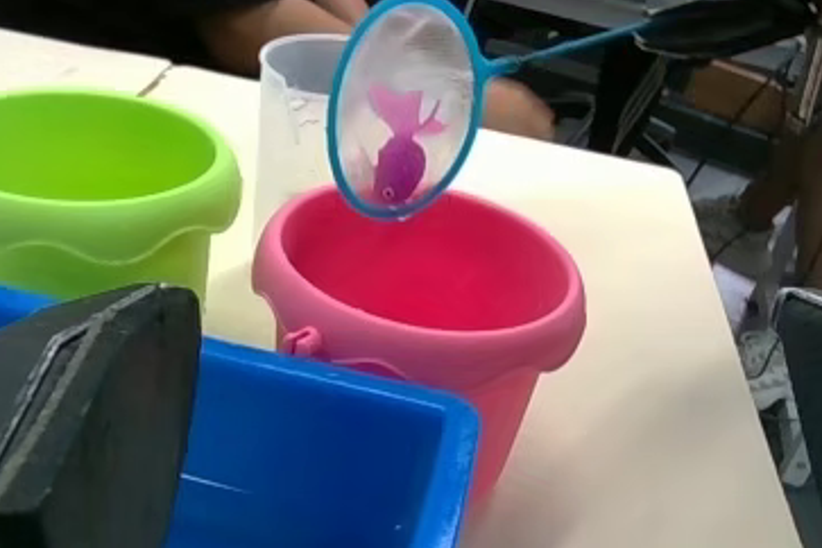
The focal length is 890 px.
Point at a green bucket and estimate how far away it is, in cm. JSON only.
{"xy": [62, 225], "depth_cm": 28.5}
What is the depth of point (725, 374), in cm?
46.1
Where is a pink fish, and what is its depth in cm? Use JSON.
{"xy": [404, 157], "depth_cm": 30.2}
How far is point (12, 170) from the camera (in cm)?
35.0
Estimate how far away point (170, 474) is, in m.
0.089
